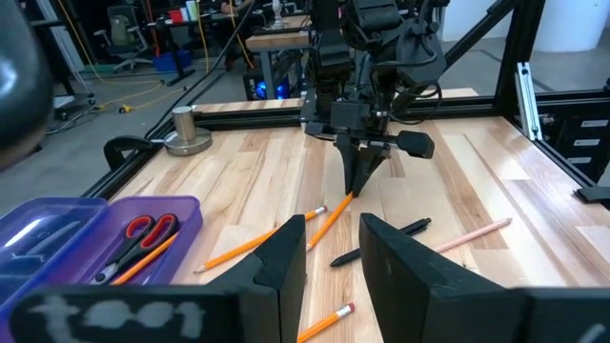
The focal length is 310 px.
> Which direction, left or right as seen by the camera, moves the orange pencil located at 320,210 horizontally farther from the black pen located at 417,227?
left
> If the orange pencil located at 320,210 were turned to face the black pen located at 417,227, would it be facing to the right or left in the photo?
right
